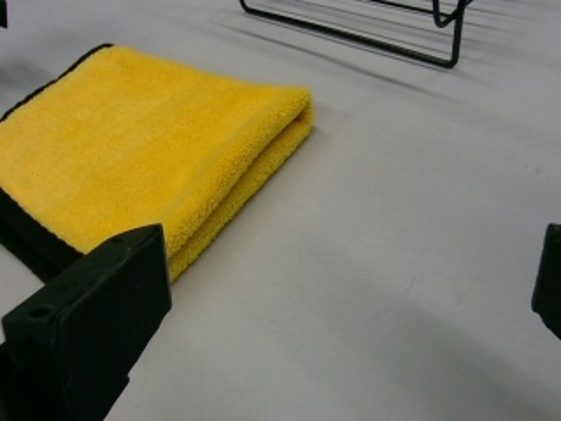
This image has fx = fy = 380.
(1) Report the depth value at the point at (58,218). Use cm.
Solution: Its depth is about 20.1cm.
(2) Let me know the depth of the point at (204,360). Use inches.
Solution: Somewhere near 6.0in.
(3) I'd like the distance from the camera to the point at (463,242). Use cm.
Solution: Its depth is about 15.2cm.
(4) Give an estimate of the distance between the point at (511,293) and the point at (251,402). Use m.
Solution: About 0.103m, straight-line.
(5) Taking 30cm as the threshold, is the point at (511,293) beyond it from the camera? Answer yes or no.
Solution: no
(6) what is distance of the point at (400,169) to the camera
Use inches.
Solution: Approximately 7.2in.
